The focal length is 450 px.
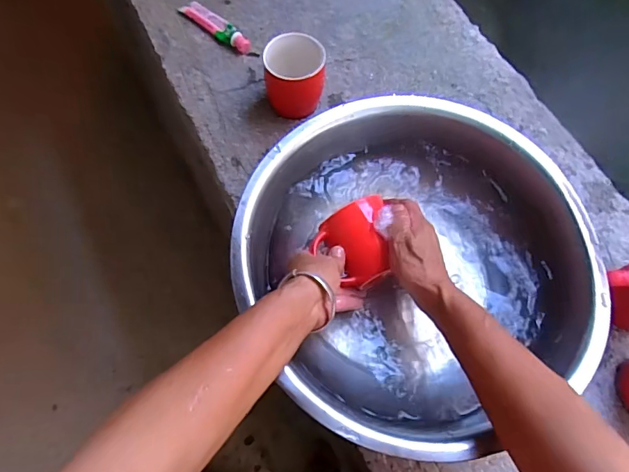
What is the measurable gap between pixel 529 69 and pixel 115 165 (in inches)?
72.15

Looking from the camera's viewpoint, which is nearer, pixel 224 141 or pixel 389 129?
pixel 389 129

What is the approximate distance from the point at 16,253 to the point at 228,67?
116.0 centimetres

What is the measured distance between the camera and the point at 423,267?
0.428 m

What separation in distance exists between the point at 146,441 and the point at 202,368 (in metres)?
0.061

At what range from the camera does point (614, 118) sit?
6.016 ft

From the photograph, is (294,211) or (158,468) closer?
(158,468)

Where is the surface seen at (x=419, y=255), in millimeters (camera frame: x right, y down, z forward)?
(101, 19, 432)

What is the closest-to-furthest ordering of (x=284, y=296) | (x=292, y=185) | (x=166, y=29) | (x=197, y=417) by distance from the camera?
(x=197, y=417) < (x=284, y=296) < (x=292, y=185) < (x=166, y=29)

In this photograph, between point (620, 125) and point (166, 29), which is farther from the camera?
point (620, 125)

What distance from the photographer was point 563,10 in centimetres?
189.6

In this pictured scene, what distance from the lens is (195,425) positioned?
28.6 centimetres

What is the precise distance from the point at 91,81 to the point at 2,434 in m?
1.349

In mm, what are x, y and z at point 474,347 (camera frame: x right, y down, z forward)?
(132, 92, 370)

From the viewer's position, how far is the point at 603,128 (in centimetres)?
187.0

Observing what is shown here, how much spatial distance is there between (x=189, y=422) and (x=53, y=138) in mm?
1704

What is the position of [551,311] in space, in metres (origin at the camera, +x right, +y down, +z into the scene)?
(0.248, 0.079, 0.469)

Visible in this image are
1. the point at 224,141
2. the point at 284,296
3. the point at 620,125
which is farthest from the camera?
the point at 620,125

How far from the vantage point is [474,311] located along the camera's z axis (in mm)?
385

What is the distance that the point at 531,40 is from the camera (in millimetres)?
2009

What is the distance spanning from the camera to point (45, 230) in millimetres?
1487

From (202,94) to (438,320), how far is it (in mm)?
457

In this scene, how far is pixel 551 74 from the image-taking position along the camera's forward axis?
6.550 feet
